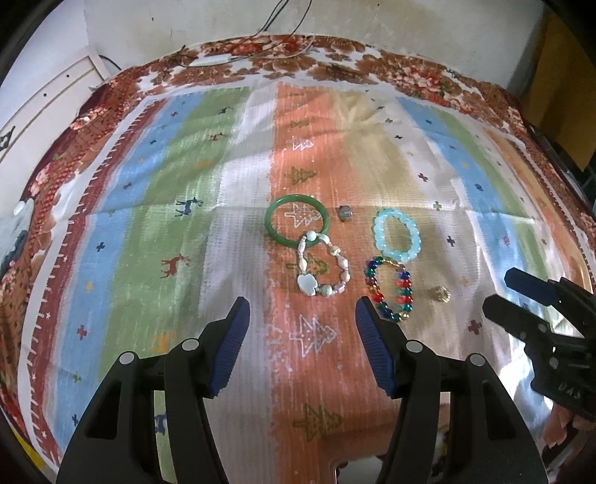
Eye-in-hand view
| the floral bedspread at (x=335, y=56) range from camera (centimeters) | 57.4 |
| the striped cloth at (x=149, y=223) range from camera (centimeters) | 23.9 |
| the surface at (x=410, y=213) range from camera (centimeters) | 27.4 |
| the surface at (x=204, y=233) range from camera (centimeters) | 23.9 |
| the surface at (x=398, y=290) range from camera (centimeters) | 22.1 |
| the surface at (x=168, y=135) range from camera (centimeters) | 34.3 |
